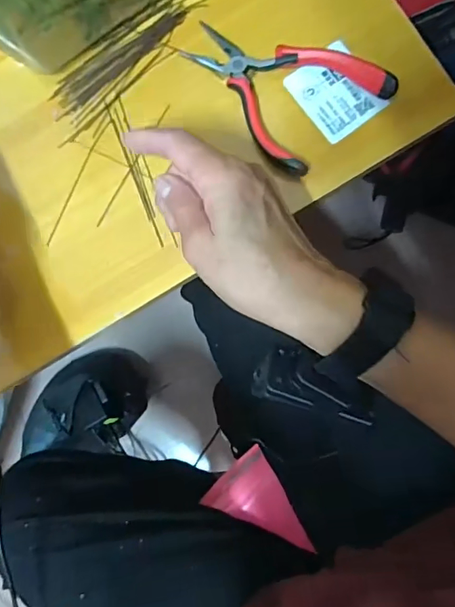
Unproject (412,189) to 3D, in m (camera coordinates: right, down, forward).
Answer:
(0.303, -0.187, 0.779)

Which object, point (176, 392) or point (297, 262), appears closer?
point (297, 262)

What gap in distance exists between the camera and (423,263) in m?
0.80

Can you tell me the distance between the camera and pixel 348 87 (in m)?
0.33

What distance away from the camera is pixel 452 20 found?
2.020 feet

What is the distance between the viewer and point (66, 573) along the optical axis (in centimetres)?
41.7

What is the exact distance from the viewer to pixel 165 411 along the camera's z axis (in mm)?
855

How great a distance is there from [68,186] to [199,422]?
0.58 m

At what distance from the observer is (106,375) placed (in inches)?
31.05

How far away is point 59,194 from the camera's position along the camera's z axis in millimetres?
349

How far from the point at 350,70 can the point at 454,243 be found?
557 mm

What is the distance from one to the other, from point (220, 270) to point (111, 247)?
127mm

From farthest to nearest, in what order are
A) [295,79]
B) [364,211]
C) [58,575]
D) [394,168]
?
[364,211]
[394,168]
[58,575]
[295,79]

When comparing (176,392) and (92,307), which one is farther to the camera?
(176,392)

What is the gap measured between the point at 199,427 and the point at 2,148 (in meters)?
0.60

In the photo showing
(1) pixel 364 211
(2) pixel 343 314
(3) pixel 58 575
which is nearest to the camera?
(2) pixel 343 314

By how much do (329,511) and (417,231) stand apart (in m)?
0.53

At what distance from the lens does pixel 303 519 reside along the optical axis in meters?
0.45

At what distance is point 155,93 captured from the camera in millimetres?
349

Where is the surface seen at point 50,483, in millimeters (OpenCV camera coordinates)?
(-172, 174, 461)

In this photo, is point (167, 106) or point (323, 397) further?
point (167, 106)

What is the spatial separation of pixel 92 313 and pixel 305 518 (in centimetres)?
28.3

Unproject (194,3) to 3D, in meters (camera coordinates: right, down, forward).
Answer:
(-0.024, -0.219, 0.348)
